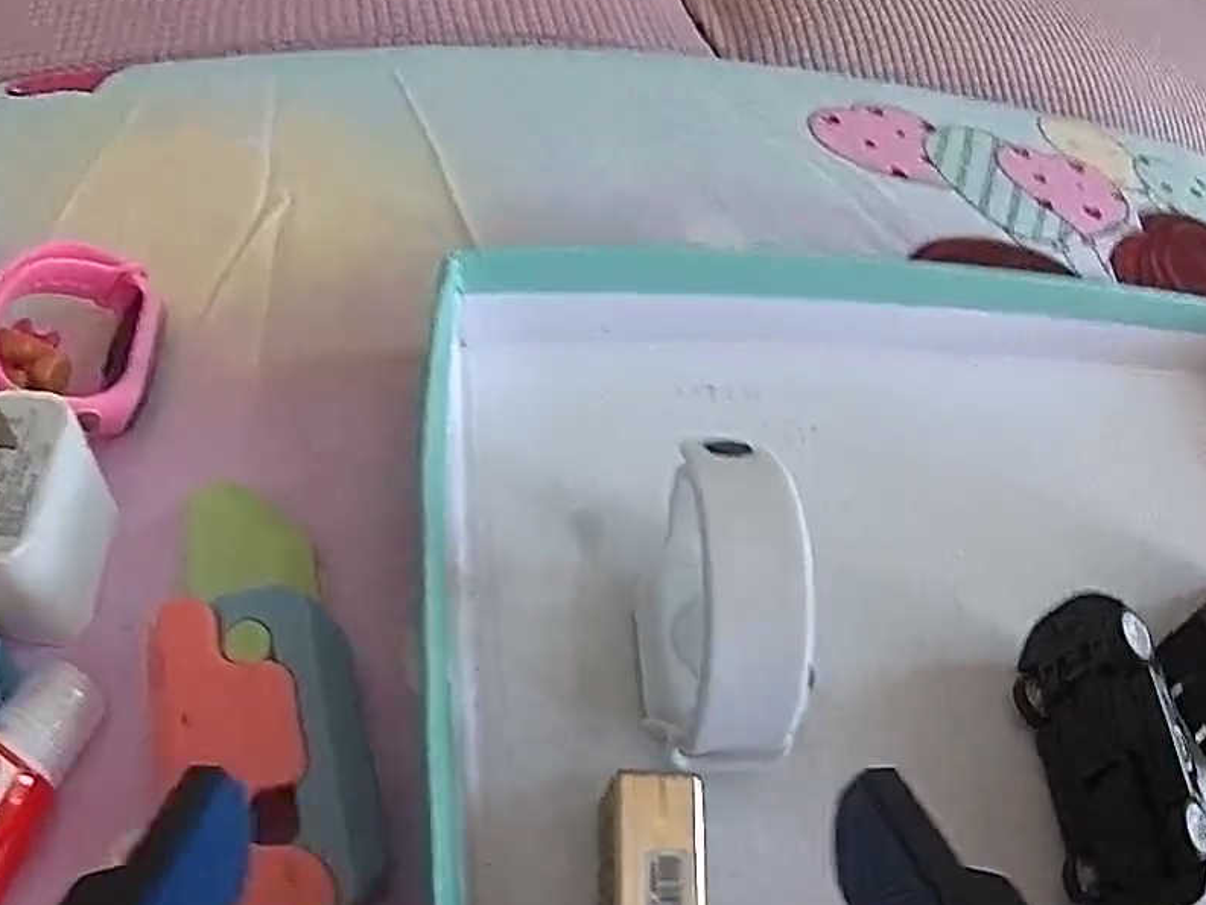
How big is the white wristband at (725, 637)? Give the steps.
Real size ≈ 6.2 cm
Opposite edges: (725, 438), (725, 768)
Size in pixels = 768 − 438 = 330 px
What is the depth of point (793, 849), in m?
0.17
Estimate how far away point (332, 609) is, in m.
0.20
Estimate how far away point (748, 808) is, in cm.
17.9
